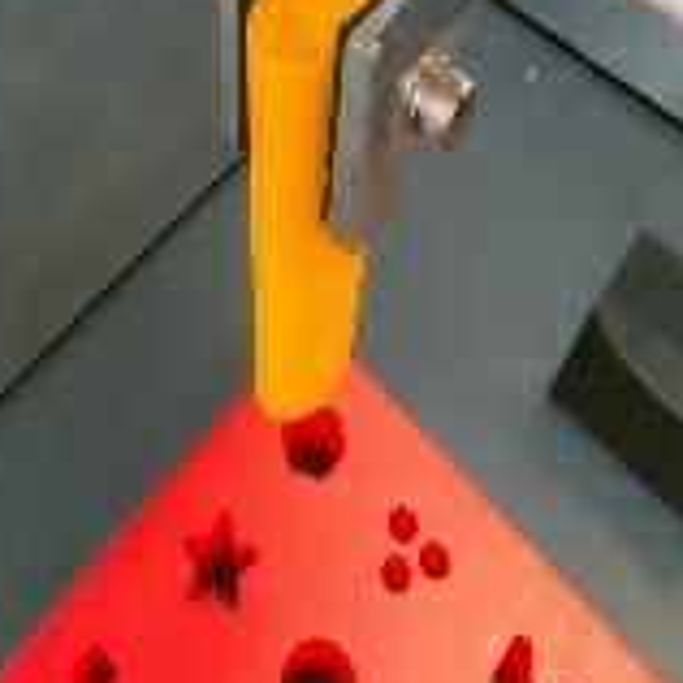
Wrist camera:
- Where in the image do you see a red block, and how far from the camera (in cm)?
- (x=330, y=659), 34 centimeters
- How far off is point (x=646, y=144) from whoever took this picture, in cm? No need to be exact. Tell me briefly.
- The photo places point (x=646, y=144) at a depth of 55 centimeters.
- Give the depth of point (x=356, y=533) relative to the camera. In cm, please. No need to be exact. Tell me briefly.
- The depth of point (x=356, y=533) is 35 centimeters.
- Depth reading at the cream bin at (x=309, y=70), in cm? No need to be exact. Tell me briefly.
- I can't spot any cream bin.
